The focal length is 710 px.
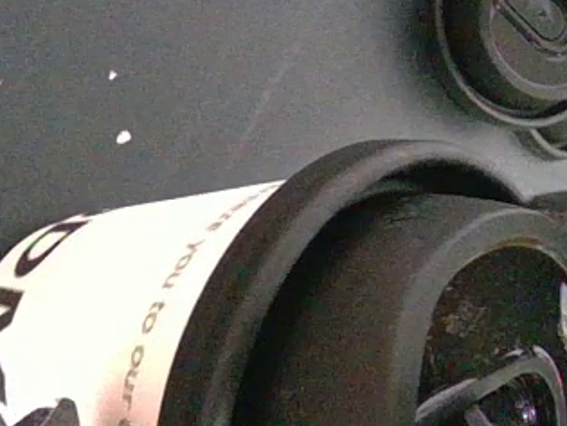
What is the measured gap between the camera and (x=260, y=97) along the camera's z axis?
0.230m

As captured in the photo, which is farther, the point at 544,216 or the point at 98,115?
the point at 98,115

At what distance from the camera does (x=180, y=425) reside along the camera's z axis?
0.074 meters

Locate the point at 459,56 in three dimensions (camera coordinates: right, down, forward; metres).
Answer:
(0.069, -0.062, 0.280)

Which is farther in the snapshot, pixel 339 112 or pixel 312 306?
pixel 339 112

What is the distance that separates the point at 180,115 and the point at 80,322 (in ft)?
0.356

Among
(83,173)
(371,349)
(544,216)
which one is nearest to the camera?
(371,349)

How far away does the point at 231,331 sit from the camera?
7.6 cm

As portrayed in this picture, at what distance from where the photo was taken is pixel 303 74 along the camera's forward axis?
9.53 inches

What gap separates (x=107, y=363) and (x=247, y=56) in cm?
14.8

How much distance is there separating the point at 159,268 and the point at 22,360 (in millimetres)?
48

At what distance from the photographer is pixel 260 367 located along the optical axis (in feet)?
0.259

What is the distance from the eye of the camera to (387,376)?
7.2cm

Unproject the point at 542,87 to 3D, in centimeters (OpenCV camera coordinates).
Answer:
(10.2, -5.0, 28.1)

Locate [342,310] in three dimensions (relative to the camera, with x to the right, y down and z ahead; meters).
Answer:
(0.006, 0.011, 0.078)

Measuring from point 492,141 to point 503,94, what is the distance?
0.033 metres

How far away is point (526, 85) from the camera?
0.277m

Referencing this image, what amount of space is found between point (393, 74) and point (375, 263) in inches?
7.93

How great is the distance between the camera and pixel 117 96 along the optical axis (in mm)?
198

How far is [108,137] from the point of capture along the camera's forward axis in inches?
7.70

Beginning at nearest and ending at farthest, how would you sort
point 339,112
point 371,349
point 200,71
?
point 371,349 → point 200,71 → point 339,112
